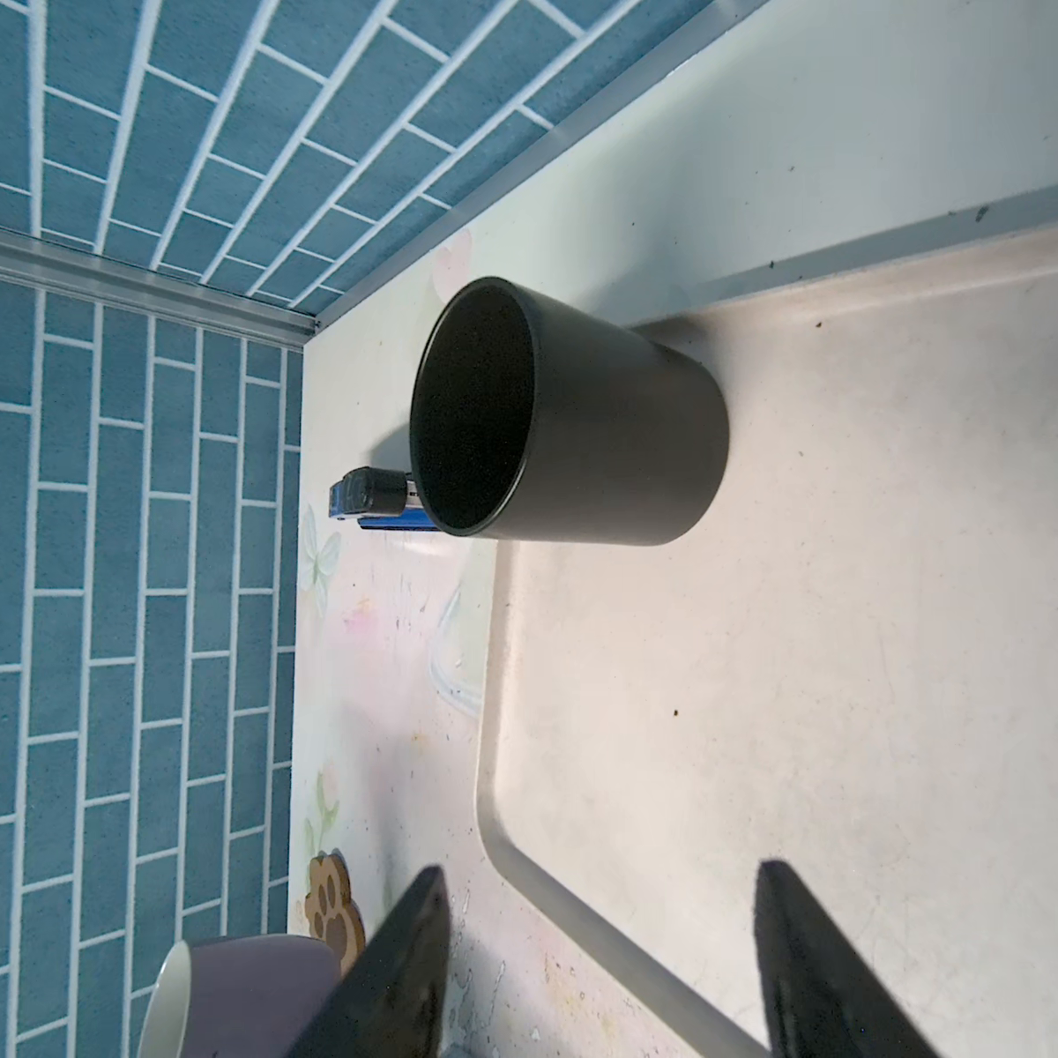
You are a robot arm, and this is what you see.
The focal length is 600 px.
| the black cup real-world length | 0.123m |
